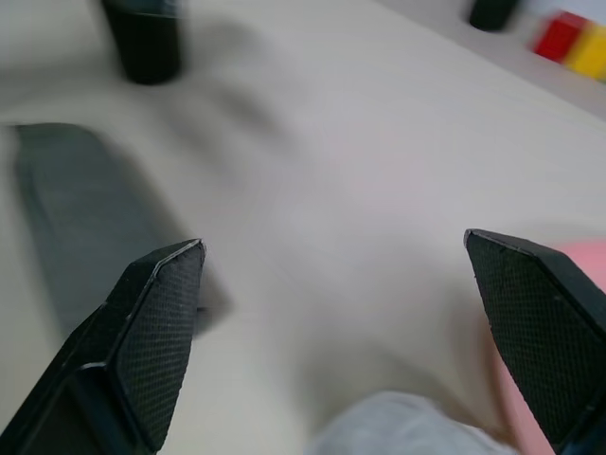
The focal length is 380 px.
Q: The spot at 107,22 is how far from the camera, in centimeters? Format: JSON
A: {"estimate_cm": 29.4}
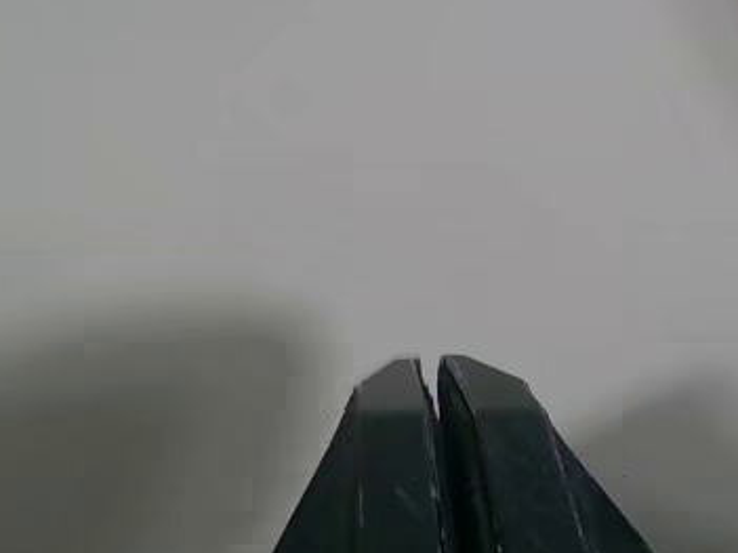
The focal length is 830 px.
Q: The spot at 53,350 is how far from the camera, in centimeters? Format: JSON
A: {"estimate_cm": 10.1}
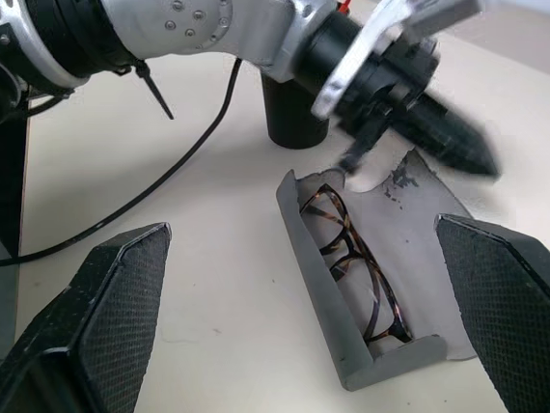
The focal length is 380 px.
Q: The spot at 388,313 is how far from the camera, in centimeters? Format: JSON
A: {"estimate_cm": 24.0}
